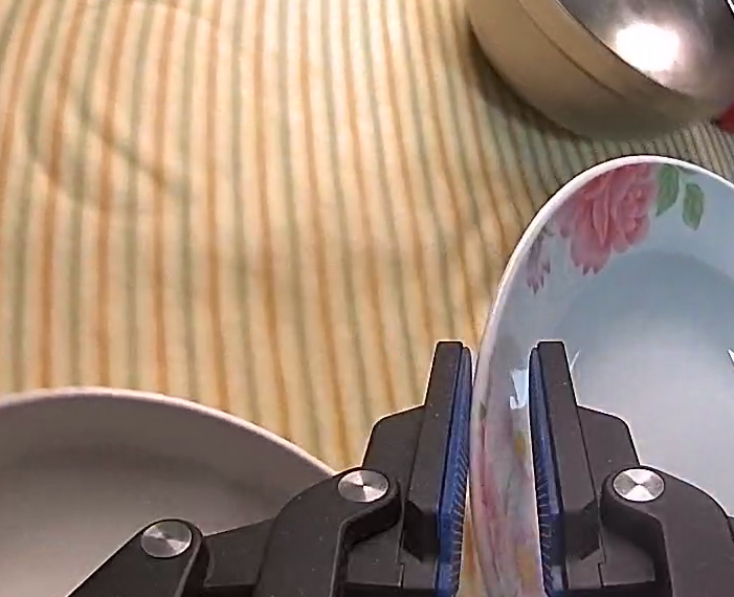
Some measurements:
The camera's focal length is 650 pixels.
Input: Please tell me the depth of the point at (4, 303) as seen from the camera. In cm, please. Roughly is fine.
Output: 17 cm.
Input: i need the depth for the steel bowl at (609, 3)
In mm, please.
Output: 277 mm.
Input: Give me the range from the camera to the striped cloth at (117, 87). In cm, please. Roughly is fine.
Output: 20 cm.
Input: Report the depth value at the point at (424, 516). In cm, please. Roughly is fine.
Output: 8 cm.
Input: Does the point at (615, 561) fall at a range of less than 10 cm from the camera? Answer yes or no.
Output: Yes.
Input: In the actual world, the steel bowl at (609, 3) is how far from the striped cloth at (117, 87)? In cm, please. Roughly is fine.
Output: 23 cm.
